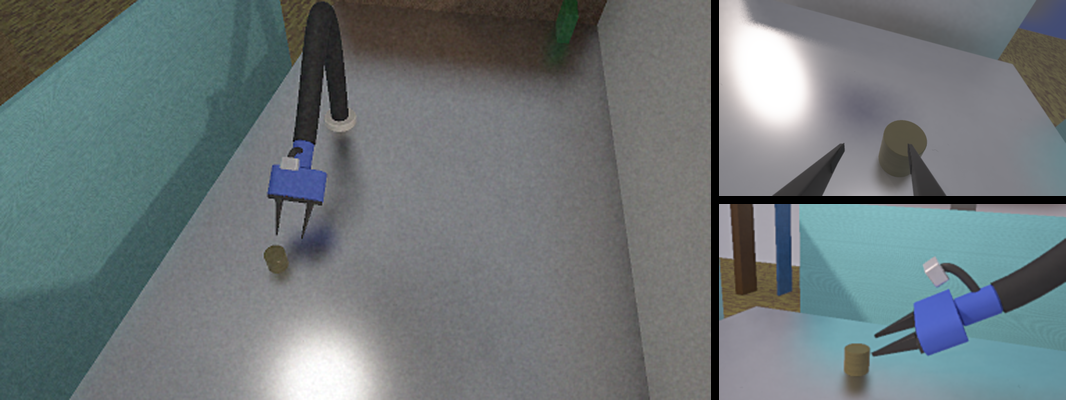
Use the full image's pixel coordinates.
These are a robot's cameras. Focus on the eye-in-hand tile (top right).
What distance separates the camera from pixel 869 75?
1.026 ft

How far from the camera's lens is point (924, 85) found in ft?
1.053

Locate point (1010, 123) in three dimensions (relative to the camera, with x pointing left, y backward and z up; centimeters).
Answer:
(-19.3, -28.1, -4.3)

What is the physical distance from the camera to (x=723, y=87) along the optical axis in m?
0.232

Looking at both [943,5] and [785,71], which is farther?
[943,5]

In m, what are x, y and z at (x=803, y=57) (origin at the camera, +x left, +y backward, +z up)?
(0.167, -0.321, 0.076)

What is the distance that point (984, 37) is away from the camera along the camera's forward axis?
0.564 meters

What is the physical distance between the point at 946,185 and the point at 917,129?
0.070 meters

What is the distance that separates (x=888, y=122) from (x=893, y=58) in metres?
0.185

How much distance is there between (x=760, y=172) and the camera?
16.3cm

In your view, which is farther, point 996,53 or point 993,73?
point 996,53

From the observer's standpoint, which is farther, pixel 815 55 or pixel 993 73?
pixel 993 73

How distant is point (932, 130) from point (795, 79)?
225 millimetres

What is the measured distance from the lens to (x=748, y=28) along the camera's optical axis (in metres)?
0.365

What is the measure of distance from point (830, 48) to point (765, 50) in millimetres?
115

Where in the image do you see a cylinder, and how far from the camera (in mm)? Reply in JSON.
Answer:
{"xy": [898, 147], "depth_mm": 161}

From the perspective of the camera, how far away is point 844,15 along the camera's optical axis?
627 mm

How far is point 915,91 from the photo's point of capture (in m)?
0.303
